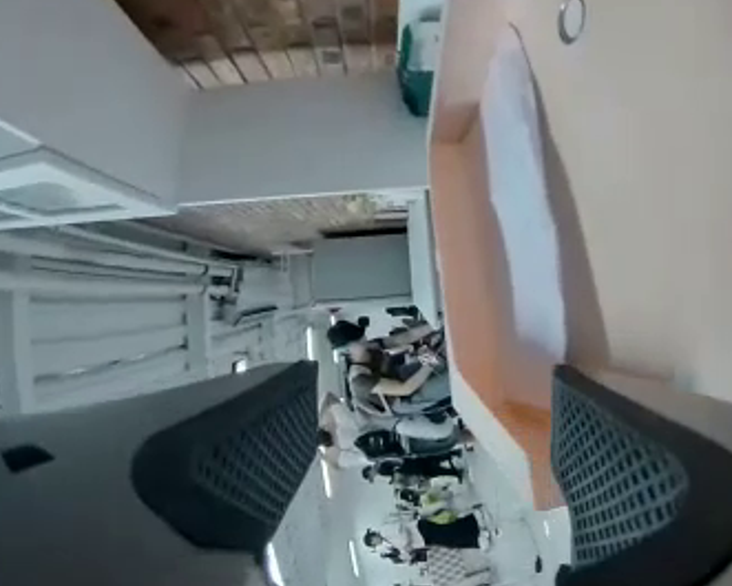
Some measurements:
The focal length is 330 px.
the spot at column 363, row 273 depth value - 271 cm
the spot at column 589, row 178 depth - 14 cm
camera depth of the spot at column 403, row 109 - 54 cm
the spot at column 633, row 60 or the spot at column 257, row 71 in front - the spot at column 633, row 60
